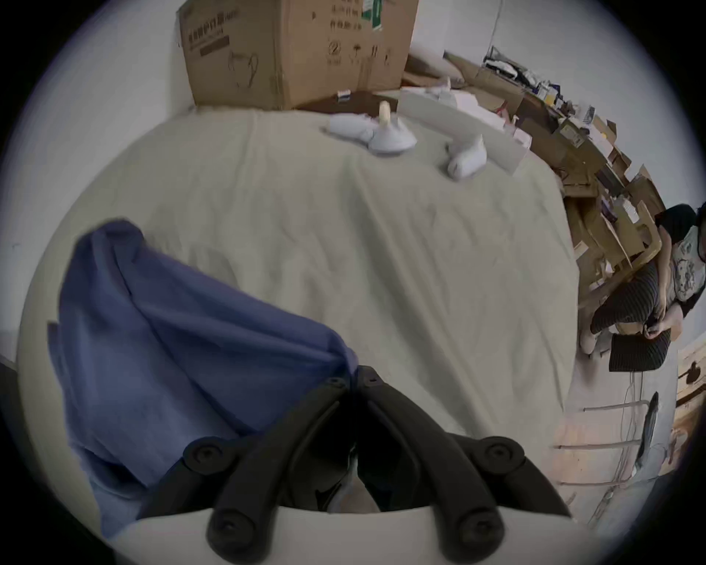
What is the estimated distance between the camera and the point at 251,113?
317 millimetres

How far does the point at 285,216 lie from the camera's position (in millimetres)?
172

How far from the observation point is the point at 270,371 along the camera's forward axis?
0.117 metres

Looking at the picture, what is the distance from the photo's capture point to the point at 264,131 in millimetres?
261

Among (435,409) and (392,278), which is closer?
(435,409)

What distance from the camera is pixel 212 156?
0.222 metres

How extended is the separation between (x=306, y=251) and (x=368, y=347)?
0.275 feet

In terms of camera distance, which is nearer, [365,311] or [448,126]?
[365,311]

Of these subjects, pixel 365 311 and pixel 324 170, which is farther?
pixel 324 170

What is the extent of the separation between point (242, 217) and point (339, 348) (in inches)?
5.72

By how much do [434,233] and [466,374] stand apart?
0.123 meters

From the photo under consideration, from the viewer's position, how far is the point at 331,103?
1.154ft

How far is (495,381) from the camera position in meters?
0.120

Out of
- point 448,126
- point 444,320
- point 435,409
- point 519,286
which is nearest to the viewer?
point 435,409

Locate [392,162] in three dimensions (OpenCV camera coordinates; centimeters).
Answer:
(4.9, -15.2, 23.2)

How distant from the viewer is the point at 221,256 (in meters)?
0.147

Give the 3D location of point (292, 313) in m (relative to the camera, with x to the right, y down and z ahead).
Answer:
(-0.037, 0.018, 0.124)

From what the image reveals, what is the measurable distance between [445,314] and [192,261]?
20.7 centimetres

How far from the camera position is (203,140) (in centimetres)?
25.5

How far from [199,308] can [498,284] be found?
0.799 ft

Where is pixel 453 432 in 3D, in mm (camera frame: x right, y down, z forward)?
(65, 96, 103)

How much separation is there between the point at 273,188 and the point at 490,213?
0.249 meters

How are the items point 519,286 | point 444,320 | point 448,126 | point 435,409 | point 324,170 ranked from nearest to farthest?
point 435,409 → point 444,320 → point 519,286 → point 324,170 → point 448,126
